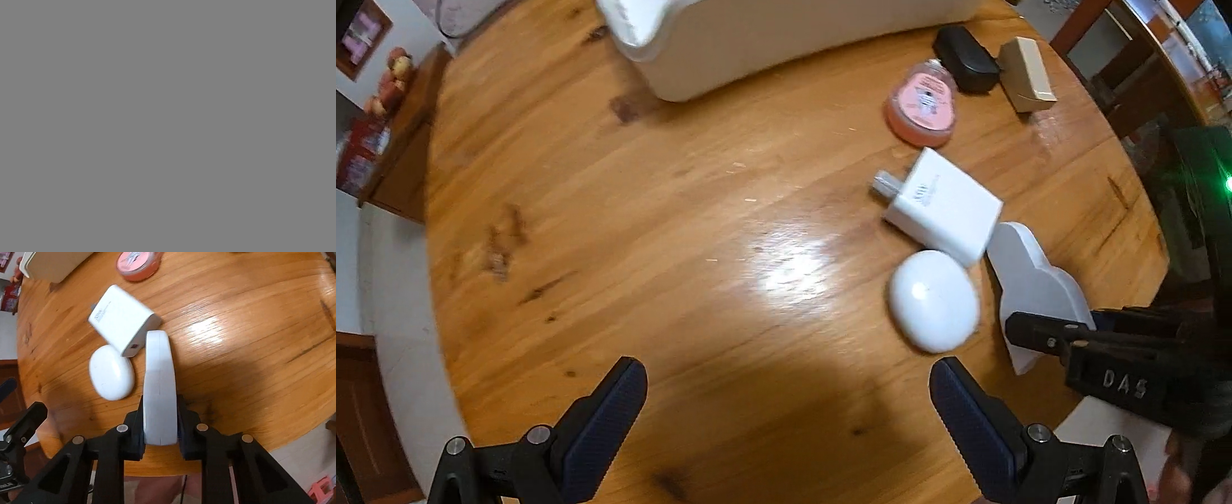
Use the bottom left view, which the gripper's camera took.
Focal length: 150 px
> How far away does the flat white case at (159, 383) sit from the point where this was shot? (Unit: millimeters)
About 90mm
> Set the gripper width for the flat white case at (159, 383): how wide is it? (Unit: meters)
About 0.020m
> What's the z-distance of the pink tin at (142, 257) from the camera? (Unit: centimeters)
About 11.9cm
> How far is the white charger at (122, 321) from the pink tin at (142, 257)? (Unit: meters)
About 0.071m
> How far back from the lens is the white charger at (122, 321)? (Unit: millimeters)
About 115mm
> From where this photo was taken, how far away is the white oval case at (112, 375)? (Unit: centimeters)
About 12.6cm
